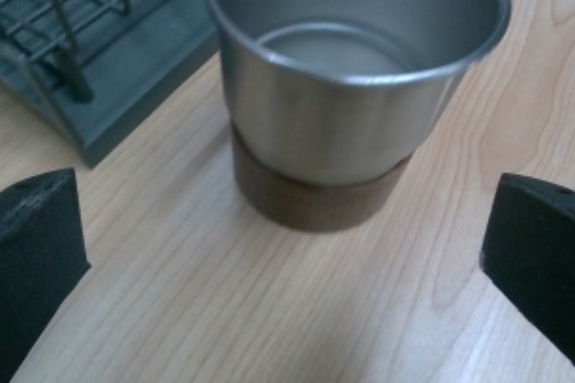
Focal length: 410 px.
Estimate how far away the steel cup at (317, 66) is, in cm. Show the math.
Real span: about 5.8 cm
Endpoints: (222, 66), (468, 66)
Span in the image = 468 - 222 = 246 px
Distance = focal length * real span / span in the image = 410 * 5.8 / 246 = 9.7 cm
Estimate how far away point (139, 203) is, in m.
0.167
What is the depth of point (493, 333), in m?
0.138
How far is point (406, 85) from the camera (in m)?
0.087
